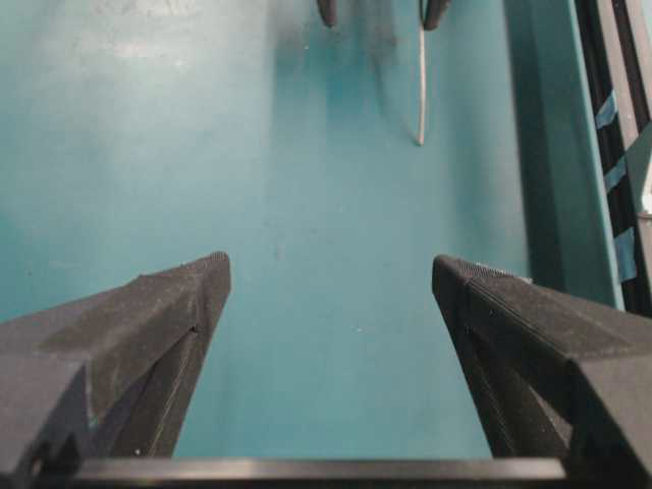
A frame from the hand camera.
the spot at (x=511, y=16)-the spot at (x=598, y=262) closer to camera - The spot at (x=598, y=262).
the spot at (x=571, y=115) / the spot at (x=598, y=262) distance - 72 mm.
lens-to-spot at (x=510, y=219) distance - 269 mm.
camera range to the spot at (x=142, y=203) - 268 mm.
